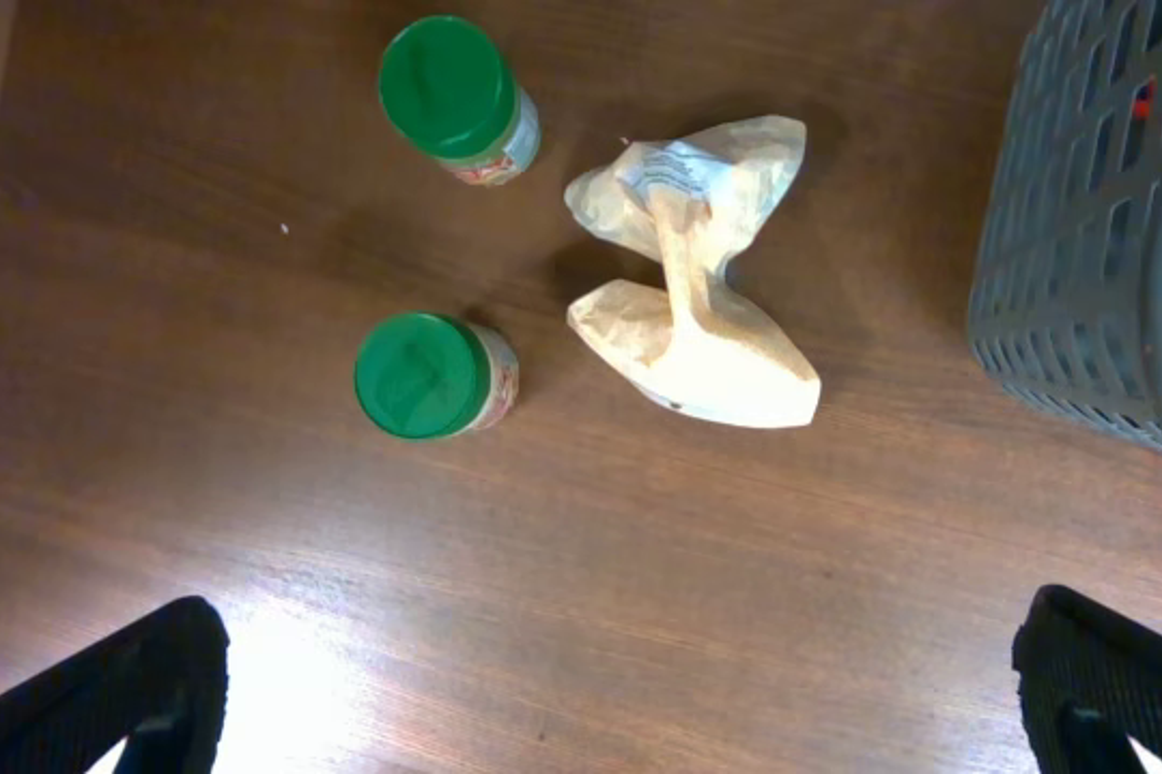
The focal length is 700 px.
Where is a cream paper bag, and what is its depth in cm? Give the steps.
Location: (681, 203)
Edge pixels: (681, 141), (697, 416)
Size in the image = sqrt((697 - 681)**2 + (416 - 141)**2) = 275 px
True size ~ 14.9 cm
Distance = focal length * true size / size in the image = 700 * 14.9 / 275 = 37.9 cm
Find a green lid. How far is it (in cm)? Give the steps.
Location: (446, 74)
Edge pixels: (397, 37), (498, 139)
Size in the image = sqrt((498 - 397)**2 + (139 - 37)**2) = 144 px
True size ~ 7.1 cm
Distance = focal length * true size / size in the image = 700 * 7.1 / 144 = 34.5 cm
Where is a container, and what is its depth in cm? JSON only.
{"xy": [1111, 340], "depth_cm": 19.9}
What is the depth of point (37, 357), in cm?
46.5
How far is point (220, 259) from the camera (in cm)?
45.3
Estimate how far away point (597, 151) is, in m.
0.431
